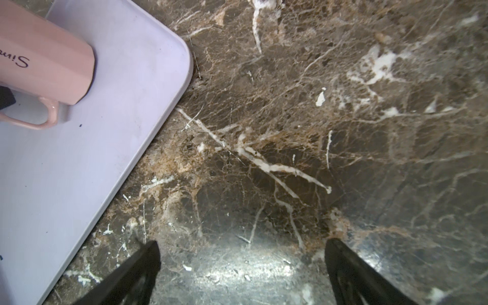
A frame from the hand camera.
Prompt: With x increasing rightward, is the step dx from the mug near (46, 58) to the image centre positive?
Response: Yes.

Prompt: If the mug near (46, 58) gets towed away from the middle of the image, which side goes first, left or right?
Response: Left.

